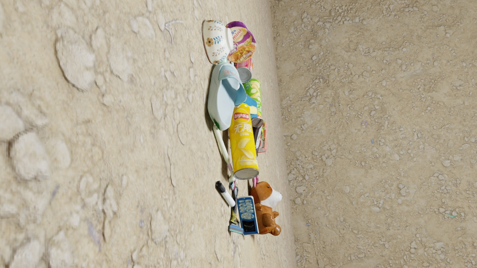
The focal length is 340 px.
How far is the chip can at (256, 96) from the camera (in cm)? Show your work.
Edges: (249, 80), (261, 118)
Physical span across the view ~ 14.8 cm
Span in the image = sqrt((261 - 249)**2 + (118 - 80)**2) = 40 px
Distance from the camera = focal length * physical span / span in the image = 340 * 14.8 / 40 = 125.8 cm
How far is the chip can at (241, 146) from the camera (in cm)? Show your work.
Edges: (238, 106), (247, 179)
Physical span across the view ~ 20.6 cm
Span in the image = sqrt((247 - 238)**2 + (179 - 106)**2) = 74 px
Distance from the camera = focal length * physical span / span in the image = 340 * 20.6 / 74 = 94.6 cm
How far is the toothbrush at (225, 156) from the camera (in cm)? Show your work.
Edges: (214, 124), (233, 181)
Physical span across the view ~ 15.8 cm
Span in the image = sqrt((233 - 214)**2 + (181 - 124)**2) = 60 px
Distance from the camera = focal length * physical span / span in the image = 340 * 15.8 / 60 = 89.5 cm
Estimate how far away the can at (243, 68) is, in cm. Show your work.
Edges: (239, 62), (247, 82)
Physical span across the view ~ 7.4 cm
Span in the image = sqrt((247 - 239)**2 + (82 - 62)**2) = 22 px
Distance from the camera = focal length * physical span / span in the image = 340 * 7.4 / 22 = 114.4 cm
